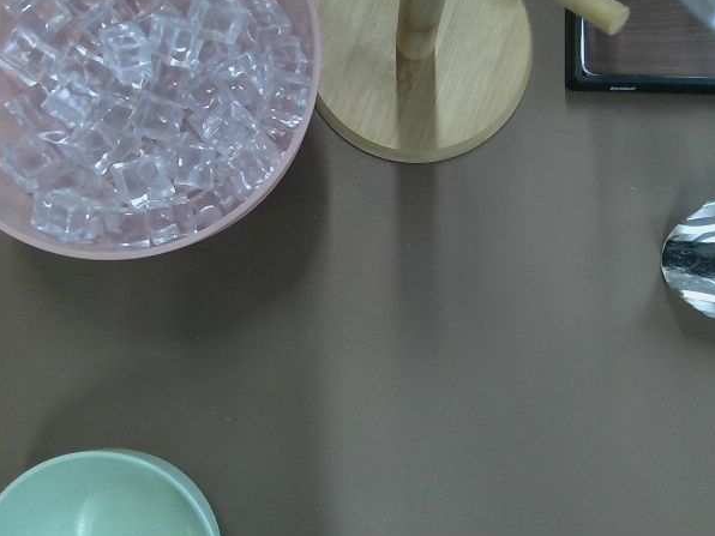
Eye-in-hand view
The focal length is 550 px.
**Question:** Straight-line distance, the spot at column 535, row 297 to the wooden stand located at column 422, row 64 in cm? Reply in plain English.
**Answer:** They're about 16.7 centimeters apart.

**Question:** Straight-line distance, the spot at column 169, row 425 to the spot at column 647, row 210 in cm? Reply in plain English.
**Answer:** They're about 33.8 centimeters apart.

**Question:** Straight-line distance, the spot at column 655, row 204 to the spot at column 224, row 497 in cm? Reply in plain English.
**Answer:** They're about 33.5 centimeters apart.

